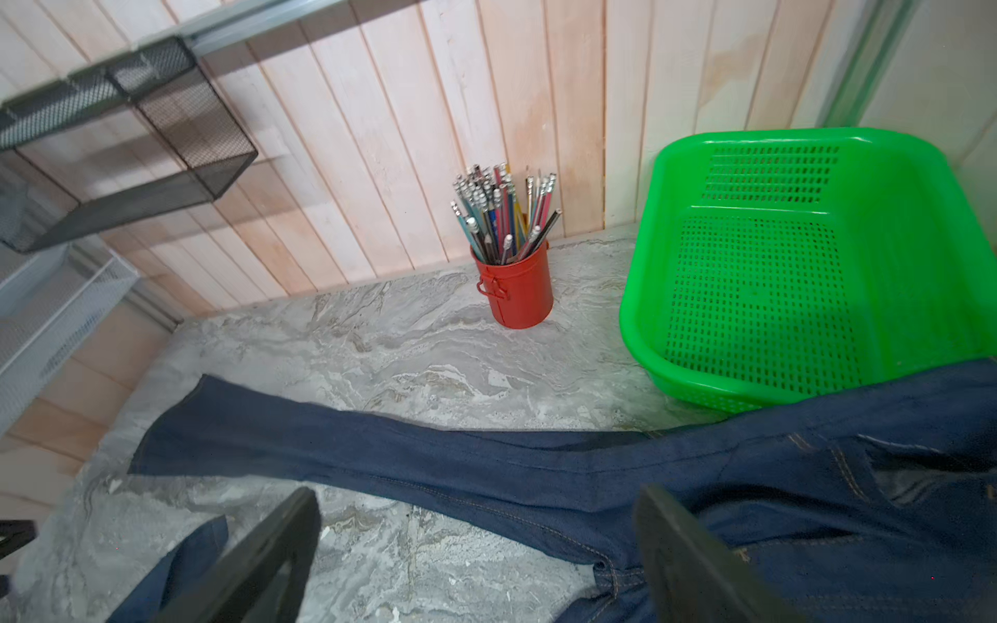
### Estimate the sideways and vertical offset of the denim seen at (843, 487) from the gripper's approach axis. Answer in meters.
Right 0.268 m, then down 0.138 m

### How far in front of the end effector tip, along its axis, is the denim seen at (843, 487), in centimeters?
Approximately 11.4 cm

